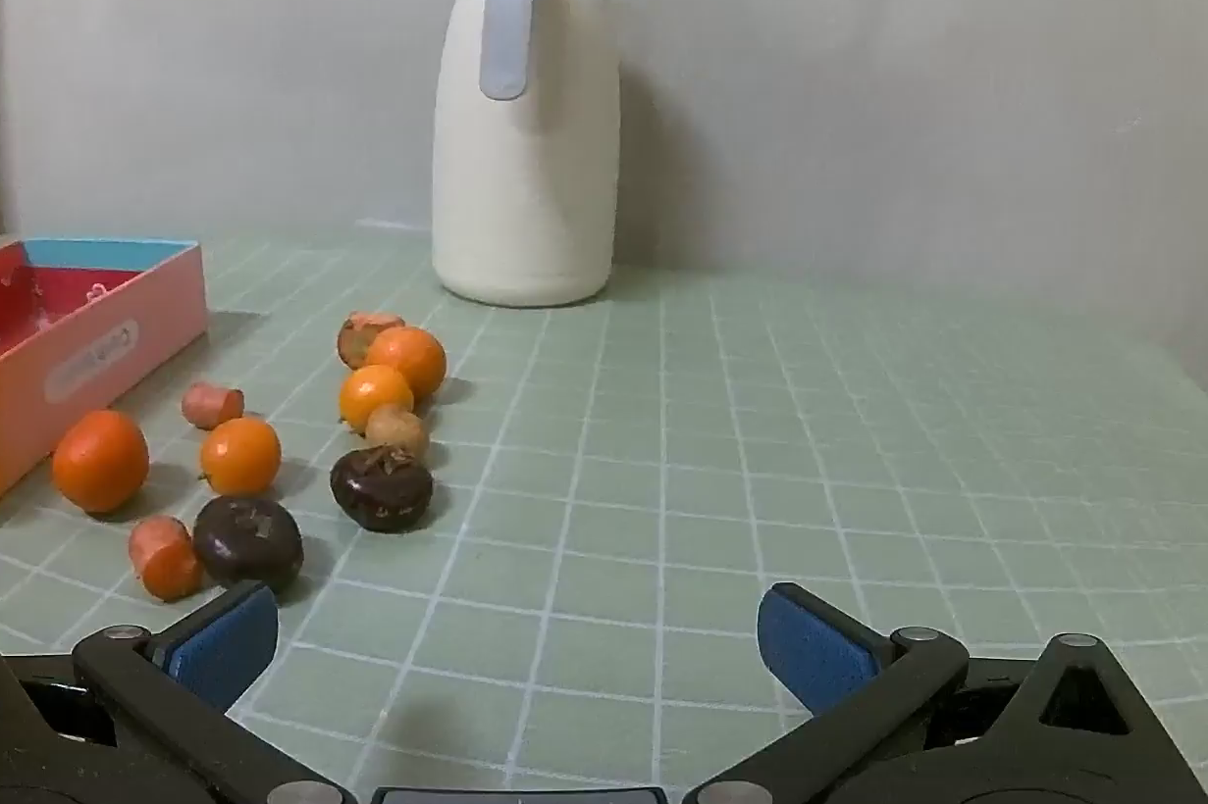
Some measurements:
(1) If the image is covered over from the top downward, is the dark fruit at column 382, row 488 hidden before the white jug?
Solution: no
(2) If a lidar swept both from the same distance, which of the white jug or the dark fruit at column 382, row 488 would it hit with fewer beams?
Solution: the dark fruit
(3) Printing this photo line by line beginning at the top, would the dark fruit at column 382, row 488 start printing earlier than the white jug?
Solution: no
